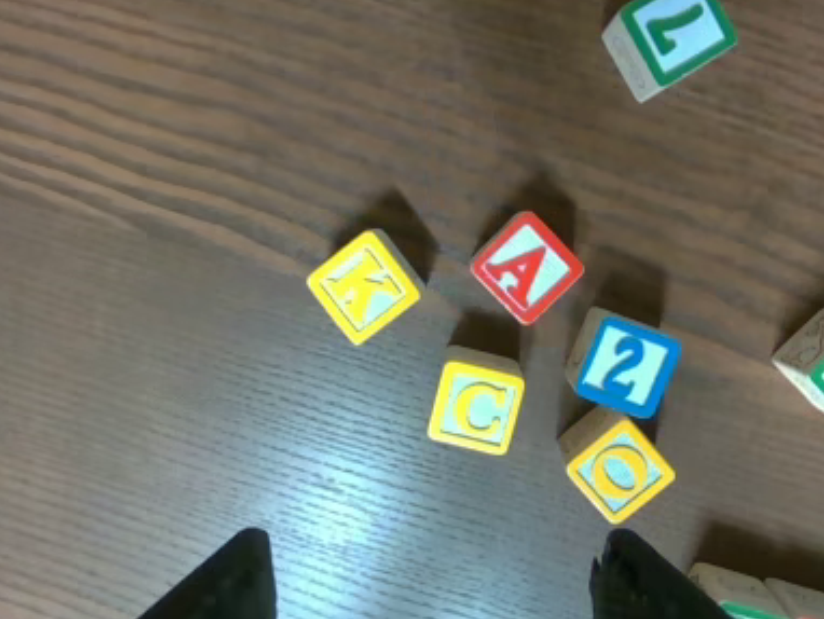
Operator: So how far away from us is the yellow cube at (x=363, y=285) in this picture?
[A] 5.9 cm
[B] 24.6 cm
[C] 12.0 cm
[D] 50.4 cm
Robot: B
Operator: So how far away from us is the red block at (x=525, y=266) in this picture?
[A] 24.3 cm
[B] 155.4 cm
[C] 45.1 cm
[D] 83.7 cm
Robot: A
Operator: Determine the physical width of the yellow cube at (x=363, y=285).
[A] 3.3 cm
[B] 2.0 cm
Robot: A
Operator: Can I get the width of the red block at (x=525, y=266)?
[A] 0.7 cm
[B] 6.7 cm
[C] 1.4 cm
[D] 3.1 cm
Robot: D
